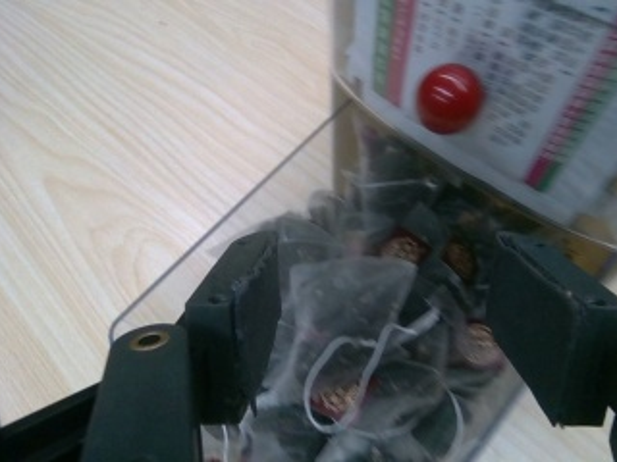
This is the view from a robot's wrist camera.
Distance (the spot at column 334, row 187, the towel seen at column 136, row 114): towel not found
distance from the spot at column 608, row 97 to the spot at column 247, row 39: 318 mm
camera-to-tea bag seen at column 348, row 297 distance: 167 mm
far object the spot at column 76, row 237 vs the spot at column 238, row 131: the spot at column 238, row 131
